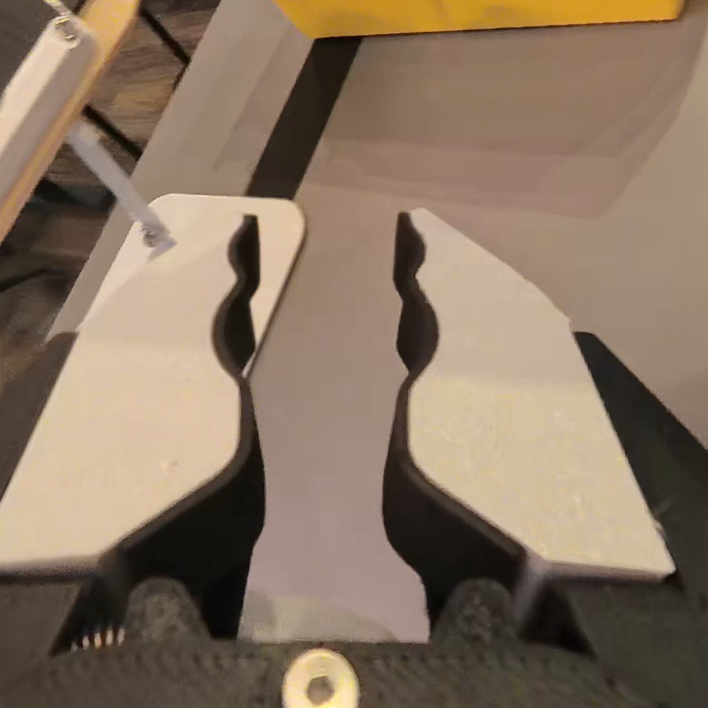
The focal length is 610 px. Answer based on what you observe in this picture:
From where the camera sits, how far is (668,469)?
0.249 feet

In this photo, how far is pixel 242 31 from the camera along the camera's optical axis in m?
0.506

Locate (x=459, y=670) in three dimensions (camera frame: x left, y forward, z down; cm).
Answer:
(-0.8, 5.5, 2.5)

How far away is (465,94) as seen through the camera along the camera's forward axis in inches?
14.52

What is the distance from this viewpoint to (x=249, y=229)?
115 millimetres

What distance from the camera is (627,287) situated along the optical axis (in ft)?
0.941

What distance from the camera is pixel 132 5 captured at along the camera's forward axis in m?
0.283

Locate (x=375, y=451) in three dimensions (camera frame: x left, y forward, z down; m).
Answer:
(-0.009, 0.314, 0.046)

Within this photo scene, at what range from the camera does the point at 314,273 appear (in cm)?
37.2

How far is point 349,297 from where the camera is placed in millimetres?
354

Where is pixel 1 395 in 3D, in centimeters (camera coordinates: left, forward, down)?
(4.8, 8.1, 0.5)

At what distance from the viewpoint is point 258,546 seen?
32.5 centimetres
